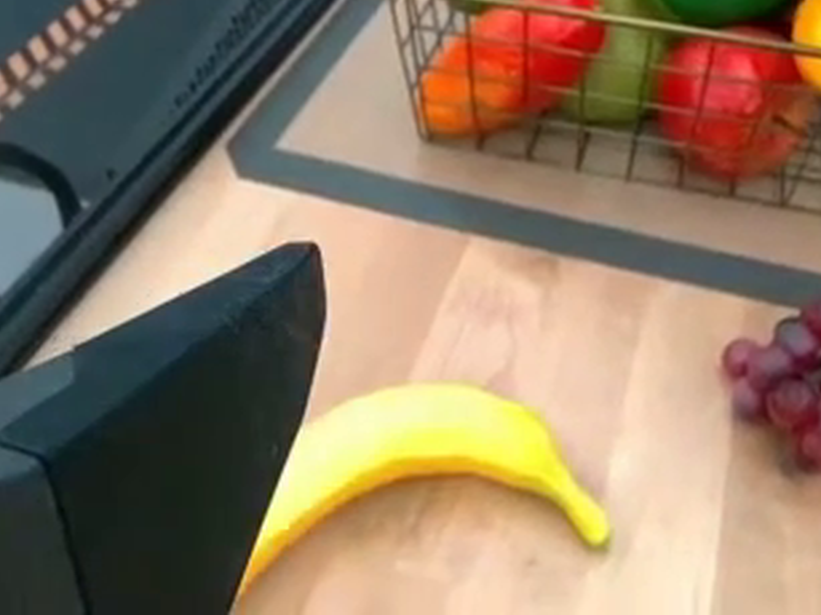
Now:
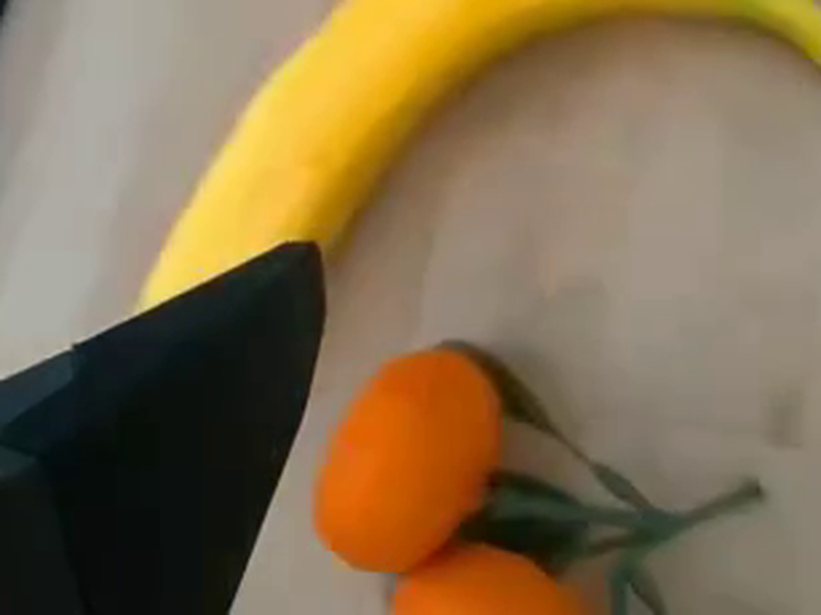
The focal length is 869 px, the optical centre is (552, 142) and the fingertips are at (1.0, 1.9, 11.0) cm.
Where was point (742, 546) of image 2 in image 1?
out of view
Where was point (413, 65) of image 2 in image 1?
[336, 478]
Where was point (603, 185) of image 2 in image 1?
[429, 587]
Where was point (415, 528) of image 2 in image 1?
out of view
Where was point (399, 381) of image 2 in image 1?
out of view
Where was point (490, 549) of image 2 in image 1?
out of view
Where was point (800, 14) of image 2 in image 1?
[573, 497]
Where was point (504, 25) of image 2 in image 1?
[398, 465]
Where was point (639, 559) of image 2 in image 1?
out of view
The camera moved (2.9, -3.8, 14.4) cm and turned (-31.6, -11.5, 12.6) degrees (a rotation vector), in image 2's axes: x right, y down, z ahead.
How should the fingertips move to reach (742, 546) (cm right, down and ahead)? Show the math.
In image 1: out of view, so can't triangulate
Depth by eye ≈ 18.2 cm
Right of the camera = (x - centre x) × depth / focal length = (742 - 552) × 18.2 / 869 = 4.0 cm
Down from the camera = (y - centre y) × depth / focal length = (546 - 142) × 18.2 / 869 = 8.5 cm
From the fingertips = (right, down, depth) - fingertips = (4.0, 8.5, 18.2) - (1.0, 1.9, 11.0) = (3.0, 6.6, 7.2) cm
Between the fingers? no
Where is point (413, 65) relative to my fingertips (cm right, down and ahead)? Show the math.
In image 1: (336, 478)
Lens distortion: small
Corrected for the turn = (336, 478) rotated by (31.6, 11.5, -12.6) degrees = (545, -1)
Shift in x = 545 - 413 = 132 px
Pixels from centre = 545 - 552 = -7 px
Depth = (focal length × move right - pixels from centre × move ahead) / shift = (869 × 2.9 - (-7) × 14.4) / 132 = (2520.1 - (-100.8)) / 132 = 2620.9 / 132 = 19.9 cm
Right of the camera = (x - centre x) × depth / focal length = (413 - 552) × 19.9 / 869 = -3.2 cm
Down from the camera = (y - centre y) × depth / focal length = (65 - 142) × 19.9 / 869 = -1.8 cm
From the fingertips = (right, down, depth) - fingertips = (-3.2, -1.8, 19.9) - (1.0, 1.9, 11.0) = (-4.2, -3.7, 8.9) cm
Between the fingers? no
